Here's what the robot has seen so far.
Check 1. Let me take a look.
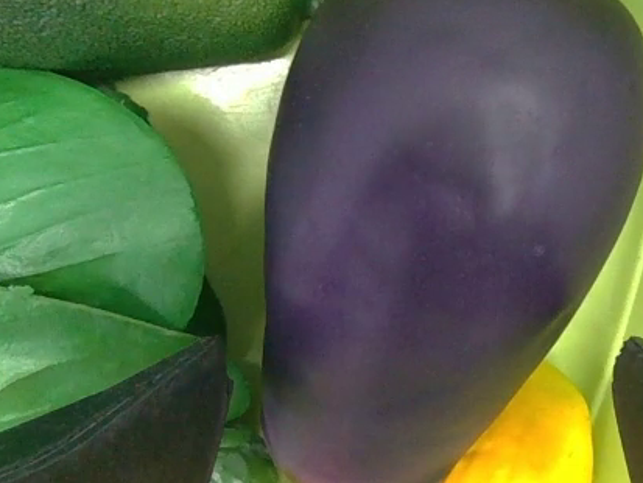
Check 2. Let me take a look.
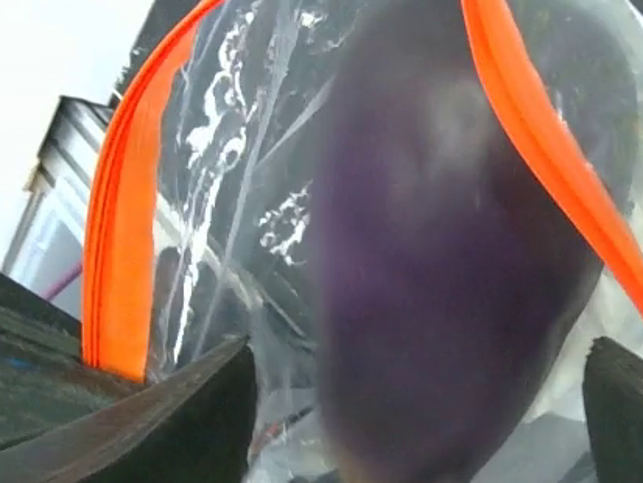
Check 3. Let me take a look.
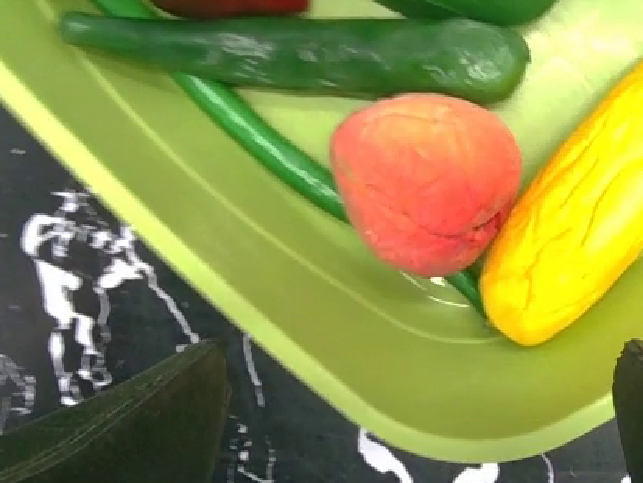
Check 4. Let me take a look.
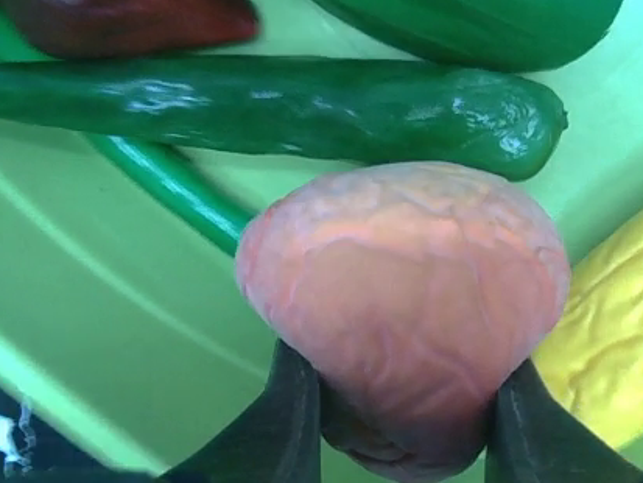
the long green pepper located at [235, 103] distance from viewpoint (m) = 0.189
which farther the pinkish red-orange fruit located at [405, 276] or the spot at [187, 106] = spot at [187, 106]
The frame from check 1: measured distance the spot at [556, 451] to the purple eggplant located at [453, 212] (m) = 0.088
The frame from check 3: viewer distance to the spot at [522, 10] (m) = 0.227
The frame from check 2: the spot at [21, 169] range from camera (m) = 0.651
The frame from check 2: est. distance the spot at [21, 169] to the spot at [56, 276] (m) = 0.103
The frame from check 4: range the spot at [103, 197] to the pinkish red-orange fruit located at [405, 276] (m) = 0.124
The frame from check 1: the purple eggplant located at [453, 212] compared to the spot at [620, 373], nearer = purple eggplant located at [453, 212]
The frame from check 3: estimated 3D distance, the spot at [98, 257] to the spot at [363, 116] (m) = 0.150
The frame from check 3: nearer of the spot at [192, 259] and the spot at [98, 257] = spot at [192, 259]
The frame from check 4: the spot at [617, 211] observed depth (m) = 0.197
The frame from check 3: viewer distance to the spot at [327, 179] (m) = 0.274
